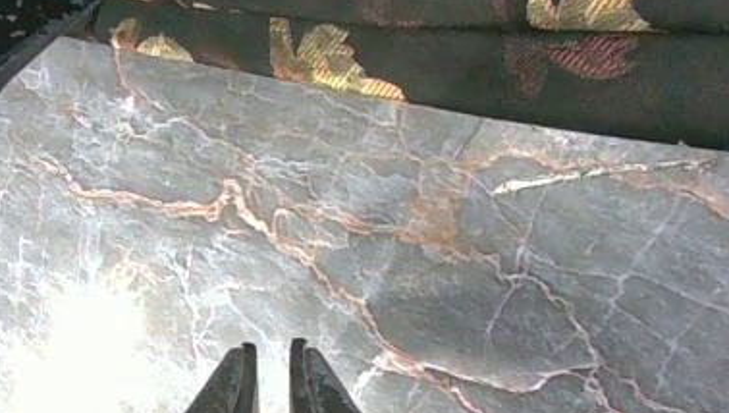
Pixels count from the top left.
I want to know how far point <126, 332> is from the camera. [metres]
About 0.192 metres

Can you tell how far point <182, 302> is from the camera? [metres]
About 0.183 metres

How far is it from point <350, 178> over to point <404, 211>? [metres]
About 0.013 metres

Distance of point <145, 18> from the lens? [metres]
About 0.171 metres

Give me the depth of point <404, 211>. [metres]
About 0.154 metres

